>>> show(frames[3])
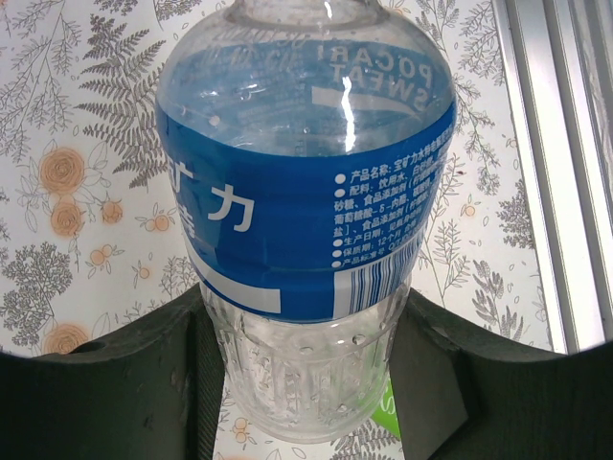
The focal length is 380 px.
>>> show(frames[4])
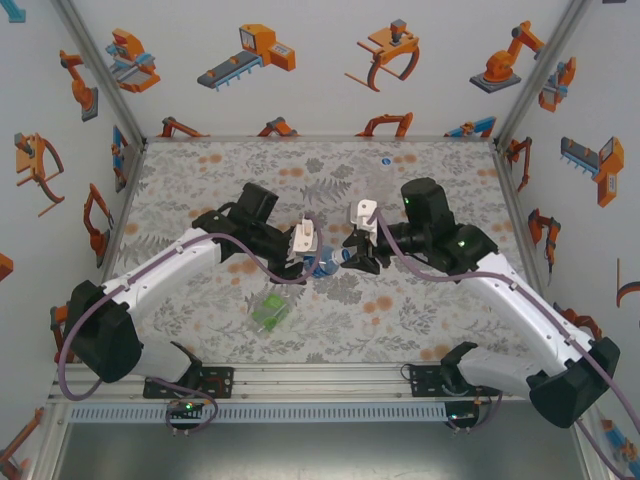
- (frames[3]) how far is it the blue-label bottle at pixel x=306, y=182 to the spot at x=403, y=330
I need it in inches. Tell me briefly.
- That's roughly 2.5 inches.
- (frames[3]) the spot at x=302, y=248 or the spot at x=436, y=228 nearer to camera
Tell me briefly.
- The spot at x=302, y=248 is closer to the camera.
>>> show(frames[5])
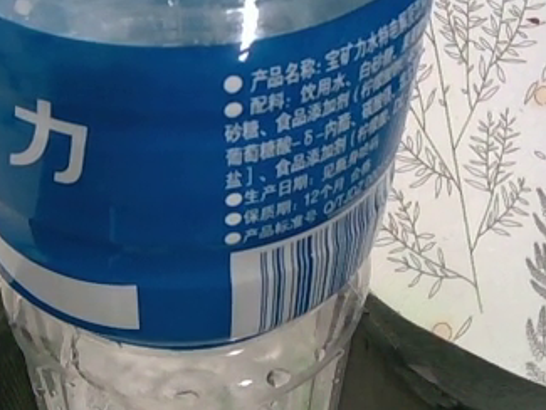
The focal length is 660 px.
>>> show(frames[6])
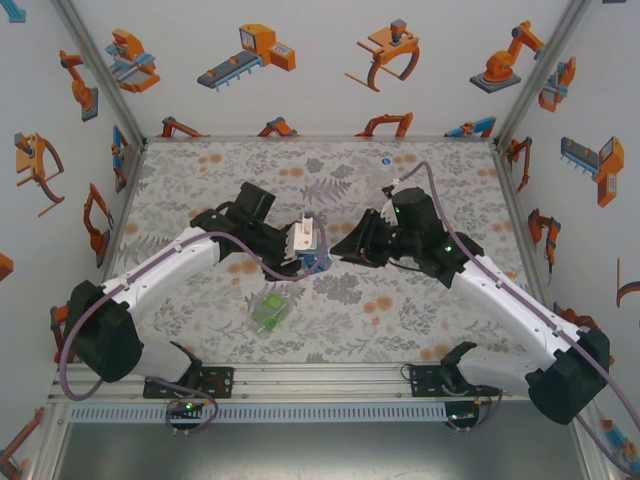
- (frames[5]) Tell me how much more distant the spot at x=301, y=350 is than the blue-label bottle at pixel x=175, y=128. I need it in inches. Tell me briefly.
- Something like 1.2 inches.
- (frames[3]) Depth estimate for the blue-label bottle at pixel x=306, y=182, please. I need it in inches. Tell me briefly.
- About 2.4 inches.
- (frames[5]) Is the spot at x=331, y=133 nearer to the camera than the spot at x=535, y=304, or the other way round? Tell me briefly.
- That would be the spot at x=331, y=133.
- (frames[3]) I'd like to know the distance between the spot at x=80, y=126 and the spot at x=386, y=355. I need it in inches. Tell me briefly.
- Somewhere around 12.6 inches.
